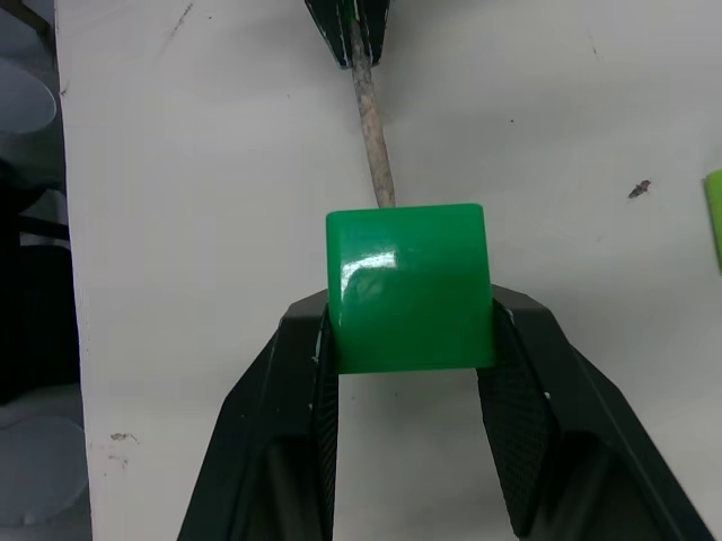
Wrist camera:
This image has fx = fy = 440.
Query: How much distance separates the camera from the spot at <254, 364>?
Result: about 2.7 in
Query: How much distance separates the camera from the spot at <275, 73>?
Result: about 5.5 in
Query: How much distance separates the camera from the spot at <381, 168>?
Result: about 4.6 in
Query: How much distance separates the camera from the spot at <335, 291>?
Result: about 3.2 in
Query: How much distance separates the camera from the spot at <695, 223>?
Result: about 4.7 in
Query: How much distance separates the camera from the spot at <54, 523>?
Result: about 8.9 in
